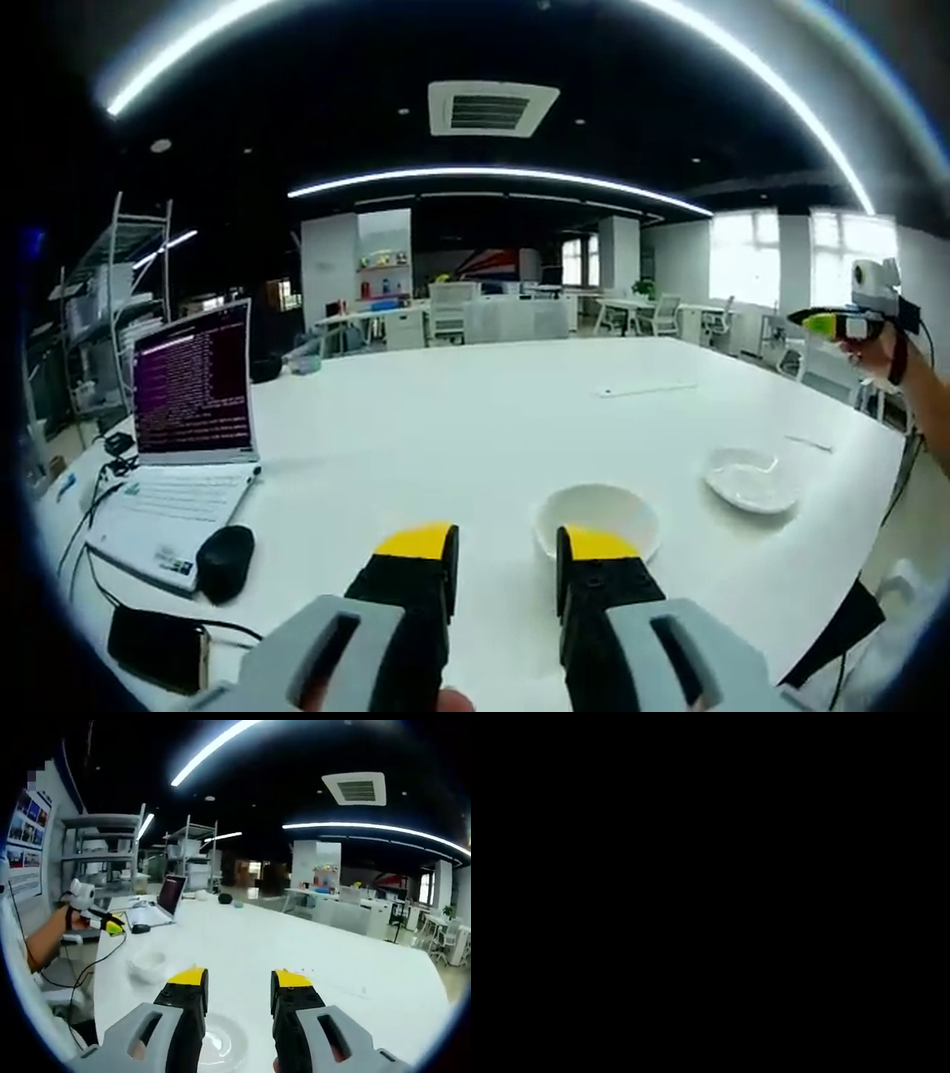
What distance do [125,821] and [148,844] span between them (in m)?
4.378

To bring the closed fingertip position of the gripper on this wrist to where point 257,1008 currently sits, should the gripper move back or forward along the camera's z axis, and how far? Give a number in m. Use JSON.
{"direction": "forward", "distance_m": 0.162}

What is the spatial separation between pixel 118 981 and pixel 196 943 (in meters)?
0.350

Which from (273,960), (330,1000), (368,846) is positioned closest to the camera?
(330,1000)

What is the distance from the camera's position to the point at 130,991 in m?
0.265

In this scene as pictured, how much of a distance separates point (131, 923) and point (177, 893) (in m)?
0.304

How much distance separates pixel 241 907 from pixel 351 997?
3.435 ft

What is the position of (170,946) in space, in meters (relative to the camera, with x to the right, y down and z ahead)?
(-0.266, 0.188, 0.539)

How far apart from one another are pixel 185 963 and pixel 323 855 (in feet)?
13.713

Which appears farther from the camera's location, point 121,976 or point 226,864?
point 226,864

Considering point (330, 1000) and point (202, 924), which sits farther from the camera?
point (202, 924)

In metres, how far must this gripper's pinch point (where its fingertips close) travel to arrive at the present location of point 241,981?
0.315

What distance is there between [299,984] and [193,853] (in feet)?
9.768

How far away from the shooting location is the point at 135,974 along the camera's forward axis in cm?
33.2

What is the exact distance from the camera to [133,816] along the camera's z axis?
157.4 centimetres

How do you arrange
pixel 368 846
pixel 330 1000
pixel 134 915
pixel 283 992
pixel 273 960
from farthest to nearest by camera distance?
pixel 368 846, pixel 134 915, pixel 273 960, pixel 330 1000, pixel 283 992

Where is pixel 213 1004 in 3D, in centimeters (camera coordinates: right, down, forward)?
(-6.0, 24.6, 29.1)

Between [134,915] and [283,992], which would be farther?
[134,915]

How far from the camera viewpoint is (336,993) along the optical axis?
308mm

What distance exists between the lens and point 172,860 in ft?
10.889

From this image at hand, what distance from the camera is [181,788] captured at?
7.595 ft

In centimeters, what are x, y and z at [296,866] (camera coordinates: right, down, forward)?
(213.9, -116.6, 550.9)

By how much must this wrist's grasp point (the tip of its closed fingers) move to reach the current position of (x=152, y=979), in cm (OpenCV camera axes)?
(-23.8, 15.8, 19.3)

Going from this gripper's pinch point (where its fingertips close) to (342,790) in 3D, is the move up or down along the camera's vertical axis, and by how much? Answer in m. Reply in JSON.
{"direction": "up", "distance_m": 1.647}

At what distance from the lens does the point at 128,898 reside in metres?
1.239

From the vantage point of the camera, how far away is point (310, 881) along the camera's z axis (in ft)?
16.555

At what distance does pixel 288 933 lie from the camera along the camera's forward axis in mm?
764
